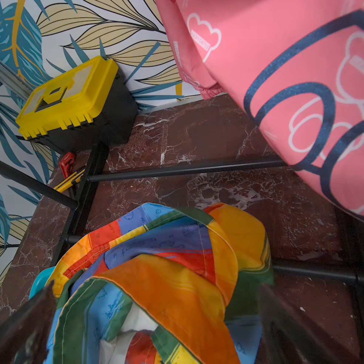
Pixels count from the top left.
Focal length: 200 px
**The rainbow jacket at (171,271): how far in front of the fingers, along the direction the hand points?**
roughly 2.2 in

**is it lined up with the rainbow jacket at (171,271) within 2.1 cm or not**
no

